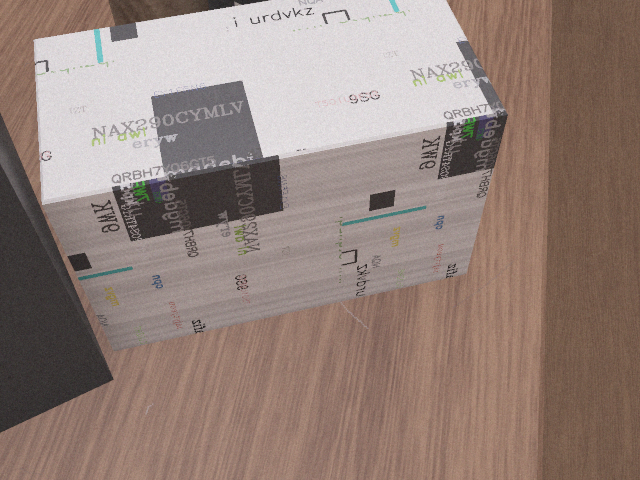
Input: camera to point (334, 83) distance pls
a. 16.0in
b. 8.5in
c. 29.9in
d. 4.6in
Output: b. 8.5in
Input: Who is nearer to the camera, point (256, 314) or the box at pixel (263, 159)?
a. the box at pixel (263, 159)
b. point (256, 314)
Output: a. the box at pixel (263, 159)
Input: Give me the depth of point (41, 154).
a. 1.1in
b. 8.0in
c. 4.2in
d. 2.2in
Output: b. 8.0in
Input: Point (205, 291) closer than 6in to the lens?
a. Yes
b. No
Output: b. No
